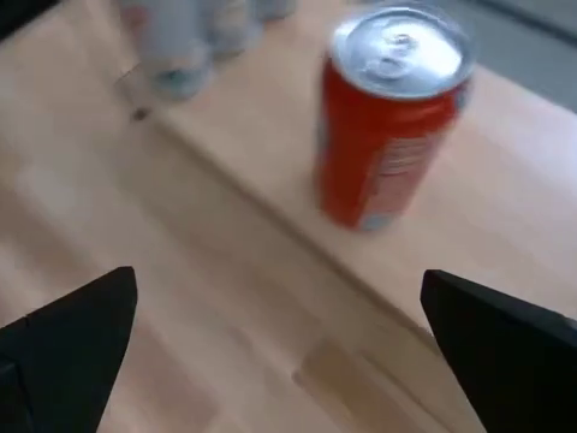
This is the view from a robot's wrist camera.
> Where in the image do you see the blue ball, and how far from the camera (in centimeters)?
I can't tell, because I don't see any blue ball.
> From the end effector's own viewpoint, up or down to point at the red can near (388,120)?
From the wrist cam's viewpoint, getting the tool on the red can near (388,120) means going up.
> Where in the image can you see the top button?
No top button in view, so I can't say.
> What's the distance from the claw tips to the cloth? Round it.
I can't find the cloth in this picture.
